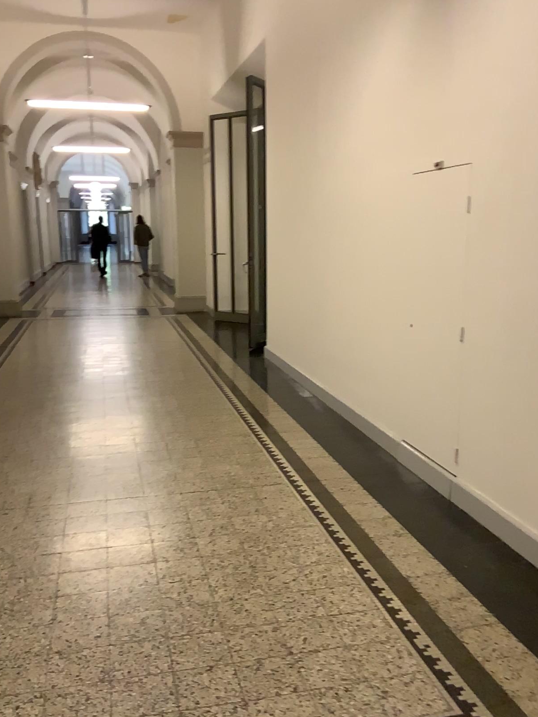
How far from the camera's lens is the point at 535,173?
9.63 feet

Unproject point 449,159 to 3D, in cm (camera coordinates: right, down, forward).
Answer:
(93, -103, 366)

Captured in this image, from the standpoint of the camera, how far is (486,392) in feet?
11.2

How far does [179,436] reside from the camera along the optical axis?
491cm

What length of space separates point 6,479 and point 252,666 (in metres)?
2.30

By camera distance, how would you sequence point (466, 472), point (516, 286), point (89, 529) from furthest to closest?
point (466, 472) → point (89, 529) → point (516, 286)

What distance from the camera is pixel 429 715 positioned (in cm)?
209

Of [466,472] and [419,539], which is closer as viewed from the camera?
[419,539]

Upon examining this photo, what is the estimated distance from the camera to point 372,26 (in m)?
4.63

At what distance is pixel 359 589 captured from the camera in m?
2.84

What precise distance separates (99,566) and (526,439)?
6.36ft

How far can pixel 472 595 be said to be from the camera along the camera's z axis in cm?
276

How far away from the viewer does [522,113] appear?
9.88ft

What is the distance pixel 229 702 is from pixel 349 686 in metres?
0.38

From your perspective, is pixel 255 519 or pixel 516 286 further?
pixel 255 519

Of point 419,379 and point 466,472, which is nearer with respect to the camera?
point 466,472

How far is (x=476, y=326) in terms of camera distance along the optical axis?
3488 millimetres

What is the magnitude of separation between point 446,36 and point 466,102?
443 millimetres

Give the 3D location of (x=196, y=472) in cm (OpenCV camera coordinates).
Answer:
(-43, 68, 420)

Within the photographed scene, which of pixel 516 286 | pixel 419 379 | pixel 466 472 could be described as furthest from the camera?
pixel 419 379

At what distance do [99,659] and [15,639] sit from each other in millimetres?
349

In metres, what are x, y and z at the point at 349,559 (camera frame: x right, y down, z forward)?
(0.35, 0.89, 3.10)

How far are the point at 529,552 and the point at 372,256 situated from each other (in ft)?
7.81
